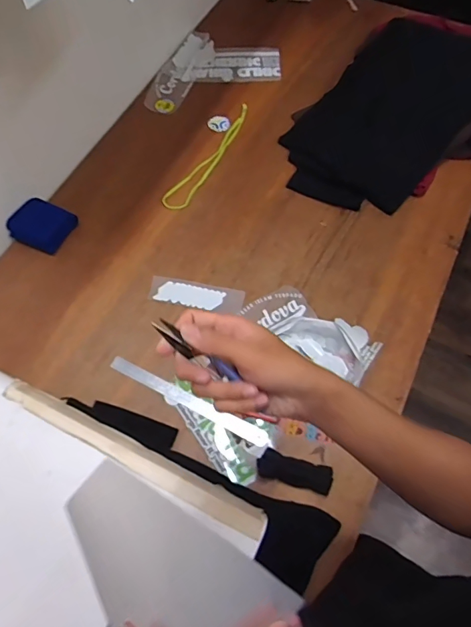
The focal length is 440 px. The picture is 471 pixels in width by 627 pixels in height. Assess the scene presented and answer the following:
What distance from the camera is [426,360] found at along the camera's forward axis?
164.5cm

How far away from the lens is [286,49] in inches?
49.48

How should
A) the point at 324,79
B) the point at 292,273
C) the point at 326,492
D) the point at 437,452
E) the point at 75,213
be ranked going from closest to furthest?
the point at 437,452, the point at 326,492, the point at 292,273, the point at 75,213, the point at 324,79

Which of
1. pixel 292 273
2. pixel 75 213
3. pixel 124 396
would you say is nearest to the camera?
pixel 124 396

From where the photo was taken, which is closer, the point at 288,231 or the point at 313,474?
the point at 313,474

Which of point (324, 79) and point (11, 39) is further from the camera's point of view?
point (324, 79)

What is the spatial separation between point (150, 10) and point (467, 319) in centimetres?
152.6

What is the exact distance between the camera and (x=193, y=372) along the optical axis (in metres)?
0.361

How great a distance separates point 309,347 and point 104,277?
47.1 cm

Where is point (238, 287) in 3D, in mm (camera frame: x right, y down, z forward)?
(6, -57, 940)

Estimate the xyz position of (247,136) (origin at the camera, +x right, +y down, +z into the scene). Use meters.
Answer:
(0.030, -0.455, 1.120)

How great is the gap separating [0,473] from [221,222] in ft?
2.150

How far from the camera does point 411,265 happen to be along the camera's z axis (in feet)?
3.088

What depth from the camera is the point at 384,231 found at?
983 millimetres

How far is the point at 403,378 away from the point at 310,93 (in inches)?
31.09

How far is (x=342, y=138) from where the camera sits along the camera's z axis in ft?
3.430

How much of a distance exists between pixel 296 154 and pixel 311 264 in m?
0.352

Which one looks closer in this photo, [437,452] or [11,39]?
[437,452]

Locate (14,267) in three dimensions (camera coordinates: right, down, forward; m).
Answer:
(-0.495, -0.103, 0.978)

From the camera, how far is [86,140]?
1097mm

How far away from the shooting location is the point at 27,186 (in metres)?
0.996

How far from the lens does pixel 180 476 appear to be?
626 mm

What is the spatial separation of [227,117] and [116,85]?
0.294 metres
